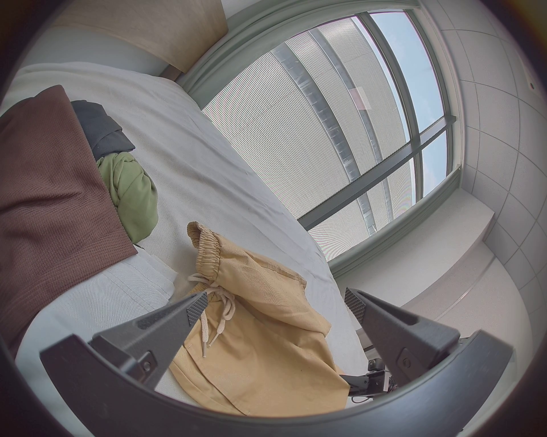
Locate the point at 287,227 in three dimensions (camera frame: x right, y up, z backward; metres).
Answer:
(0.088, -0.052, -0.866)

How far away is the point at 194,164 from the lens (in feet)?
1.20

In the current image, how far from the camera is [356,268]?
1.82 meters

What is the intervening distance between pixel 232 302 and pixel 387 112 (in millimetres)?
1809

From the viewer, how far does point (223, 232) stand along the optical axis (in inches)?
12.91

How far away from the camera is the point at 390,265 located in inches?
62.36

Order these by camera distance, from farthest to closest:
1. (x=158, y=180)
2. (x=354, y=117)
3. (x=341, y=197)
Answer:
(x=341, y=197) > (x=354, y=117) > (x=158, y=180)

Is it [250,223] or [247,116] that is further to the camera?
[247,116]

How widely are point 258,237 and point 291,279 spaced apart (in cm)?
17.6

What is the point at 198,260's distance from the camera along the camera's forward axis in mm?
168

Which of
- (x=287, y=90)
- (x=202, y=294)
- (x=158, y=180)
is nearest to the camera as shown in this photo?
(x=202, y=294)

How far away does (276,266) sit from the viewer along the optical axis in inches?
16.11

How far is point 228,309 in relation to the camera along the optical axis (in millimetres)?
191

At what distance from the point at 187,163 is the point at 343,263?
74.55 inches

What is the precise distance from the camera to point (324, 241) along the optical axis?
164.0 centimetres

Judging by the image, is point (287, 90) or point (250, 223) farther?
point (287, 90)

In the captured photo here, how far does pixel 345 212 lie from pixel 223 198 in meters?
1.39

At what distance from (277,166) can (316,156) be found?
1.147ft

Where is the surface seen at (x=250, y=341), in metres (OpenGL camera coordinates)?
(-0.036, -0.199, -0.194)

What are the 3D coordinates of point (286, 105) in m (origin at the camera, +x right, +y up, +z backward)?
(0.102, 0.842, -0.921)

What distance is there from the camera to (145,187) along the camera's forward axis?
157 mm

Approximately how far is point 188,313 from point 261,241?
0.40 m

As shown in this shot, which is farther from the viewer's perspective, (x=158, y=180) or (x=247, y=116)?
(x=247, y=116)
